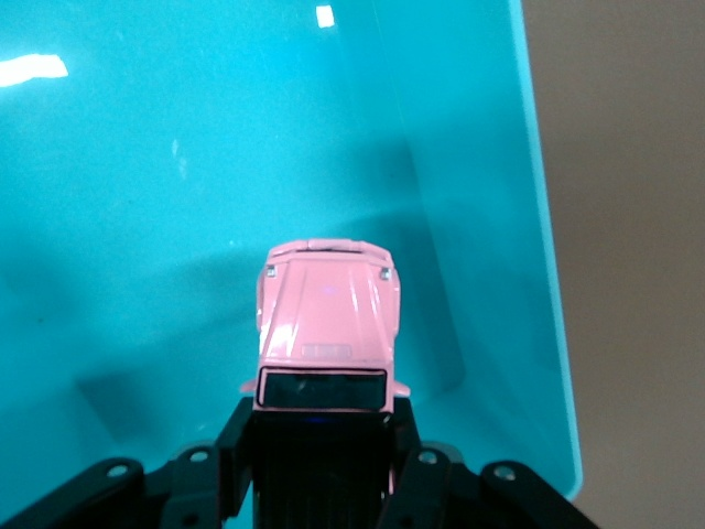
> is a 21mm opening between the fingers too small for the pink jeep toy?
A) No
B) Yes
B
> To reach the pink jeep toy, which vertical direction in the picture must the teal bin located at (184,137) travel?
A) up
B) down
B
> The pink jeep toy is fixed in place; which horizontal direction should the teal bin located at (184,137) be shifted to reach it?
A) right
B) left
A
